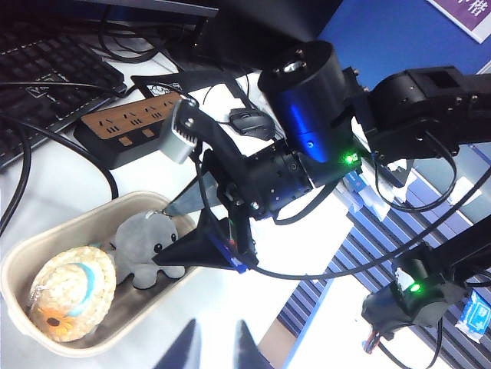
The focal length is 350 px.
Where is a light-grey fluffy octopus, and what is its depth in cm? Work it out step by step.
Pixel: (146, 244)
Edges: (136, 214), (154, 284)
Apparent size = sqrt((154 - 136)**2 + (284 - 214)**2) = 72 px
Actual size ~ 7.1 cm
Depth = focal length * actual size / apparent size = 350 * 7.1 / 72 = 34.5 cm
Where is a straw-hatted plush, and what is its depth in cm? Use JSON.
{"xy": [73, 288], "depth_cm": 27.1}
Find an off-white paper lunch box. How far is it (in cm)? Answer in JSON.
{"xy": [34, 249], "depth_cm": 29.2}
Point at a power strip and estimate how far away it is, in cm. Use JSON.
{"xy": [131, 131], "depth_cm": 46.9}
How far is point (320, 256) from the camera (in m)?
0.564
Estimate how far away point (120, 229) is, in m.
0.348
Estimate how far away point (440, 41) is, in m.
0.771
